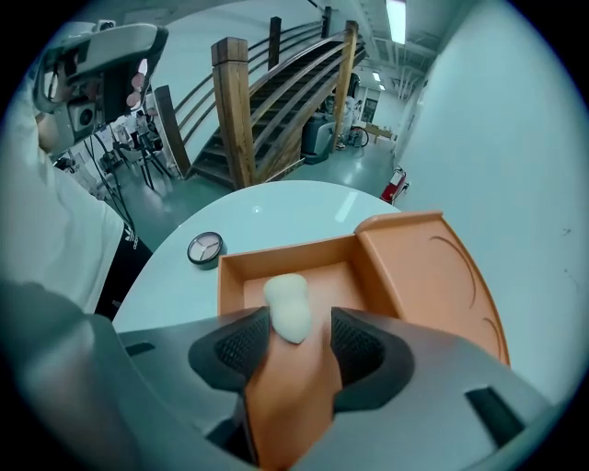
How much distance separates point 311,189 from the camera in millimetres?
261

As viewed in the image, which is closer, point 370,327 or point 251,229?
point 370,327

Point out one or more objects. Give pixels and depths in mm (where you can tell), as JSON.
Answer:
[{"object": "box floor", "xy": [329, 288], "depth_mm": 139}, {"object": "compact", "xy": [204, 247], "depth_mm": 157}, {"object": "cream makeup sponge", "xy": [287, 309], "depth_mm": 108}, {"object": "wooden staircase", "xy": [275, 100]}]

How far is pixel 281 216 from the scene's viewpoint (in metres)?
0.215

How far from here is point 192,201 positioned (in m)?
1.597

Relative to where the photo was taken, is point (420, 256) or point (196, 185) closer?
point (420, 256)

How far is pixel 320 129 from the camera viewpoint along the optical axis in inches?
63.85

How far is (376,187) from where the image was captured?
190.0cm

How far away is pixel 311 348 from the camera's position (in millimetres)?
106

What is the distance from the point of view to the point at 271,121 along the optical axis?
0.998 metres

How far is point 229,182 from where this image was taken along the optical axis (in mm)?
1465

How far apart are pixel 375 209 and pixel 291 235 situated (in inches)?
6.64

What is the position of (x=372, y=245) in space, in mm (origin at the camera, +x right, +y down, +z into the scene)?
(61, 5, 107)

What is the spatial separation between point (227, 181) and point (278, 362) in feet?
5.845

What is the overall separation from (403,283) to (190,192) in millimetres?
2432

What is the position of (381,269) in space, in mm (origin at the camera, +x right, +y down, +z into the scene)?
(65, 24, 97)

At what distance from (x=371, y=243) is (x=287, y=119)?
184.5 cm

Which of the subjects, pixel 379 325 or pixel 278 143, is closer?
pixel 379 325
